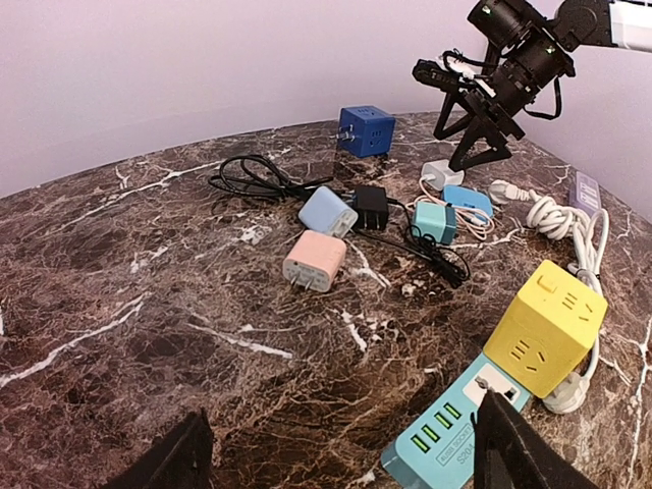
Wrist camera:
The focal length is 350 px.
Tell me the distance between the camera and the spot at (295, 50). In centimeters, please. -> 52.1 cm
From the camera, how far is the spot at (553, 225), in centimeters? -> 36.4 cm
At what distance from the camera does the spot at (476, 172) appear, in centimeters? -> 50.5 cm
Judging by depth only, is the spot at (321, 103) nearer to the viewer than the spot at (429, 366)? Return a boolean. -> false
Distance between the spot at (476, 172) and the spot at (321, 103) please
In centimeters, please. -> 30.4 cm
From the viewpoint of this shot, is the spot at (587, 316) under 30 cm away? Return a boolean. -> true
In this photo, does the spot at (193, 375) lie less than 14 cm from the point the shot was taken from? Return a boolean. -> false
